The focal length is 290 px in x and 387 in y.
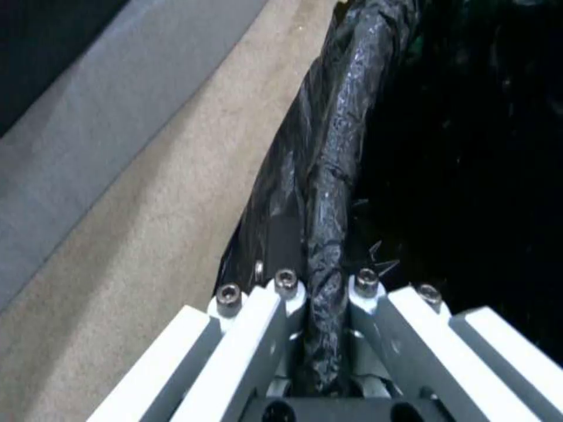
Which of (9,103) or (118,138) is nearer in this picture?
(9,103)

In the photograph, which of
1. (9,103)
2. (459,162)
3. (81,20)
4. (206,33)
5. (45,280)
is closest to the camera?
(459,162)

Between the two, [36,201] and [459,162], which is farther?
[36,201]

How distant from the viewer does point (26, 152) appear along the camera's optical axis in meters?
0.355

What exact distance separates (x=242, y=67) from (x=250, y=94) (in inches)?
2.95

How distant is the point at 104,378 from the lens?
374mm

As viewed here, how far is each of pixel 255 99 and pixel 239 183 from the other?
17.1 centimetres

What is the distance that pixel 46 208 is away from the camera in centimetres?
40.7

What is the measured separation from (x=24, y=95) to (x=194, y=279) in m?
0.264

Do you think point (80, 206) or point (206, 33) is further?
point (206, 33)

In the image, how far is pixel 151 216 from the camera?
1.579ft

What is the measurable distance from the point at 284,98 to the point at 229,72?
13.8 centimetres

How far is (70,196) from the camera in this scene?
0.437 m

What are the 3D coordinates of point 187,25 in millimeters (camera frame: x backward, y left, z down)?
(-525, 174, -257)

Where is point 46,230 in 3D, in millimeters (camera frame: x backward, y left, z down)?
(-420, 351, 23)

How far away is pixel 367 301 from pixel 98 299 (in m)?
0.450

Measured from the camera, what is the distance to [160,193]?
0.502 metres

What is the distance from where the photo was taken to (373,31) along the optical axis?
0.116m

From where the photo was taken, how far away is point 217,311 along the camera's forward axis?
0.292 ft

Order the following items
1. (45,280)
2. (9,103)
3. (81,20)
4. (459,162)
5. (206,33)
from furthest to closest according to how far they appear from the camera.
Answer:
(206,33) > (45,280) > (81,20) > (9,103) > (459,162)

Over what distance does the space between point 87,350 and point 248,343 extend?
42.8cm

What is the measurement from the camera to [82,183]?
1.470 ft

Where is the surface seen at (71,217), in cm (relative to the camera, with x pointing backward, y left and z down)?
(-45.2, 33.8, 0.9)
